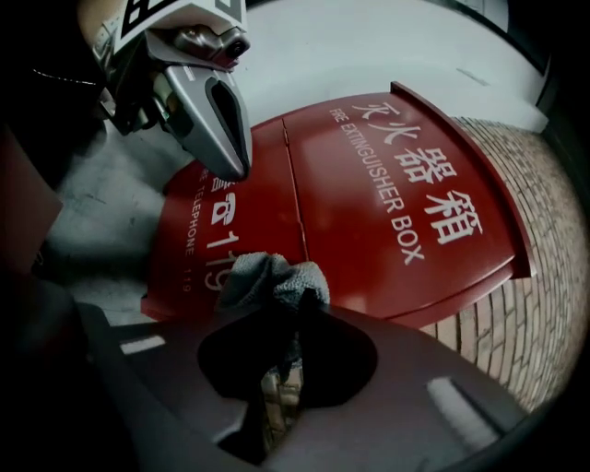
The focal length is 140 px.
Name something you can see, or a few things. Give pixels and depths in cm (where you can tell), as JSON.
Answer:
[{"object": "red fire extinguisher box", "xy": [387, 212], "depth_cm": 10.4}, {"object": "grey cloth", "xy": [271, 279]}]

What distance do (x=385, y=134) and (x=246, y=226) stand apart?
0.20 meters

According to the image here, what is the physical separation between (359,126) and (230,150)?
16.1 centimetres

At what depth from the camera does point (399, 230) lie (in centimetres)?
9.7

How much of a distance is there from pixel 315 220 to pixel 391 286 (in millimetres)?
81

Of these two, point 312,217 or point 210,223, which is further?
point 210,223

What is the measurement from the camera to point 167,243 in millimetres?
196

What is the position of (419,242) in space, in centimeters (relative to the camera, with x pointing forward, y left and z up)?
(8.8, -10.1, -0.9)

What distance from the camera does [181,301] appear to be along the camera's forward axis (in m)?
0.14

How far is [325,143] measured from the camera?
0.15 meters

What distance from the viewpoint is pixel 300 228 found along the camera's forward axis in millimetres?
126

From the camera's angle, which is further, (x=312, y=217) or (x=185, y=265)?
(x=185, y=265)

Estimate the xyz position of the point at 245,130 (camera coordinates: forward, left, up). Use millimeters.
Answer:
(114, 46, 97)

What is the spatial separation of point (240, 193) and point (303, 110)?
0.614ft

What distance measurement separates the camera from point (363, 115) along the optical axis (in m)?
0.15

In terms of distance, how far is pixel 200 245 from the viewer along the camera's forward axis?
16.4cm

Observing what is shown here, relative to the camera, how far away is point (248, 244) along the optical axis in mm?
139

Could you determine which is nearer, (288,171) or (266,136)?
(288,171)
